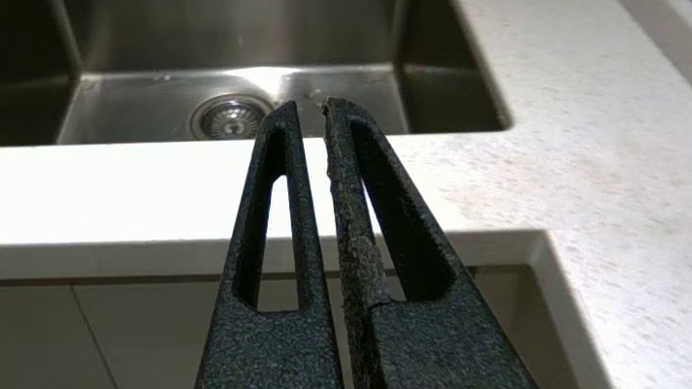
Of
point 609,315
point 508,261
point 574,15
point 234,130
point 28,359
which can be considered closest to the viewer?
point 609,315

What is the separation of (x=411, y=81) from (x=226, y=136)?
9.34 inches

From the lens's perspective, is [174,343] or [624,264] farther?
[174,343]

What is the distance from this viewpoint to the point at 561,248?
16.19 inches

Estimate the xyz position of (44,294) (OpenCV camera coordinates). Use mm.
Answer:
(-221, 74, 443)

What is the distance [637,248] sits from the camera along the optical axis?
0.415m

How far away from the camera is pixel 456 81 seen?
60.6 centimetres

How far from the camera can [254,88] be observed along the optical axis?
0.826m

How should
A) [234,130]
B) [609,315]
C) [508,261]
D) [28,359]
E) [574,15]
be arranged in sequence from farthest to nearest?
[234,130] > [574,15] > [28,359] > [508,261] > [609,315]

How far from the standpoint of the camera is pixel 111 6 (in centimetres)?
75.5

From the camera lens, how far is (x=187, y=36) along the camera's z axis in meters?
0.797

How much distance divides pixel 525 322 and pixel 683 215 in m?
0.126

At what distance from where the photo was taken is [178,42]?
80.3 cm

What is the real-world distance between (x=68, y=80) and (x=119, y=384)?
43.2cm

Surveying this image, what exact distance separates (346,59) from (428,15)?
170mm

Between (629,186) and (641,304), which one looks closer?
(641,304)

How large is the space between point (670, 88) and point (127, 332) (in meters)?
0.476

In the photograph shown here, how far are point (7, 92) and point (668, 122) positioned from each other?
61.7 cm

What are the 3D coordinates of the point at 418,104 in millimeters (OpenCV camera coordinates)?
(83, -107, 742)

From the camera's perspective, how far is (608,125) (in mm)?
494

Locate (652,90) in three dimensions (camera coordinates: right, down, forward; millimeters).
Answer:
(244, -84, 525)

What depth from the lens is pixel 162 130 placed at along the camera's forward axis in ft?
2.547

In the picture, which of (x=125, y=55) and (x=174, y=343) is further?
(x=125, y=55)
